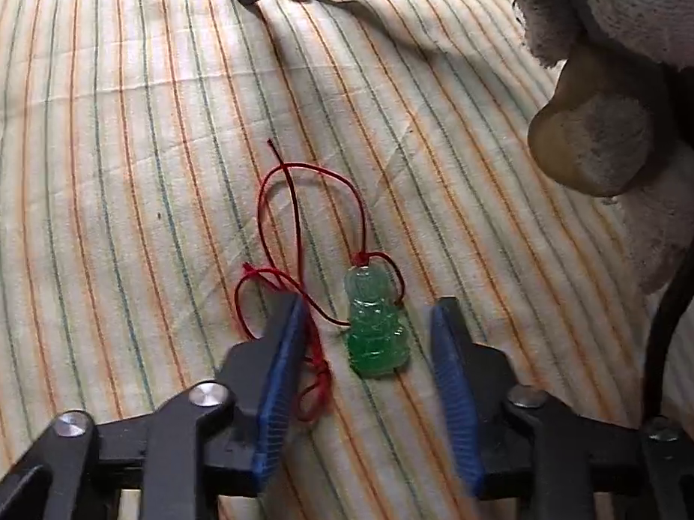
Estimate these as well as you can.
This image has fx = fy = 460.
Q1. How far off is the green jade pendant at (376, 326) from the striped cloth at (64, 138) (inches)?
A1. They're about 4.5 in apart.

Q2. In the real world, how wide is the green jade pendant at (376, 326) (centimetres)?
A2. Approximately 1.6 cm.

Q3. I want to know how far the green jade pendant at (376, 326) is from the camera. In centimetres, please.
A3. Roughly 12.0 cm from the viewpoint.

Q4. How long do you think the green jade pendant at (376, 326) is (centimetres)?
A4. Roughly 3.2 cm.

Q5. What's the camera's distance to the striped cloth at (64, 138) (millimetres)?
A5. It's 127 mm away.

